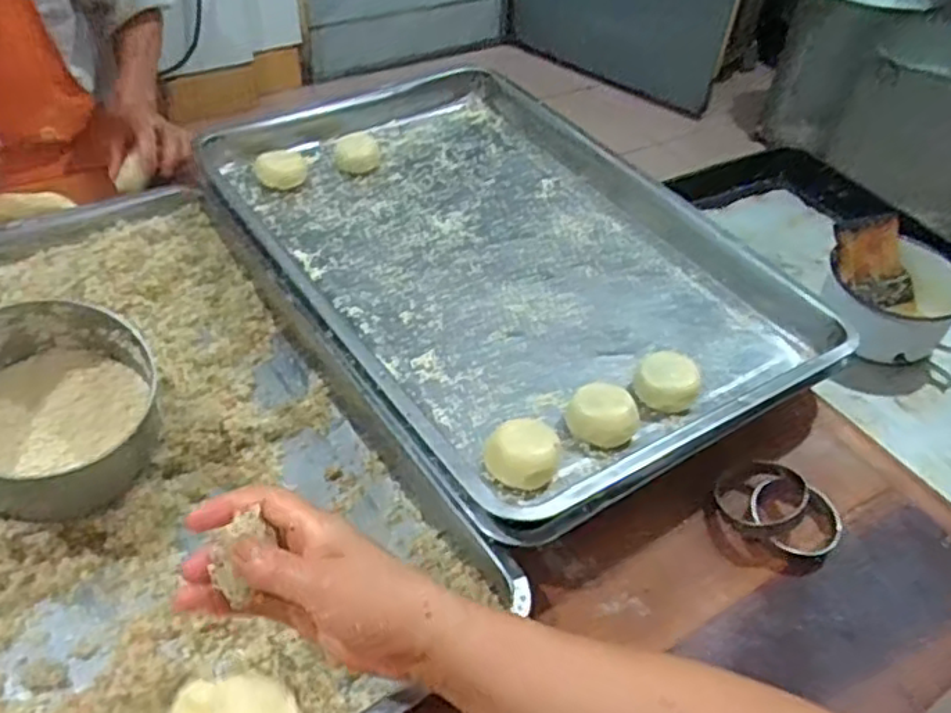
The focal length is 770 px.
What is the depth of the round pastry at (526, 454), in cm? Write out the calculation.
Edge pixels: (482, 454), (560, 454)
Real size ≈ 5.6 cm
Apparent size = 560 − 482 = 78 px
Distance from the camera = focal length × real size ÷ apparent size = 770 × 5.6 ÷ 78 = 55.3 cm
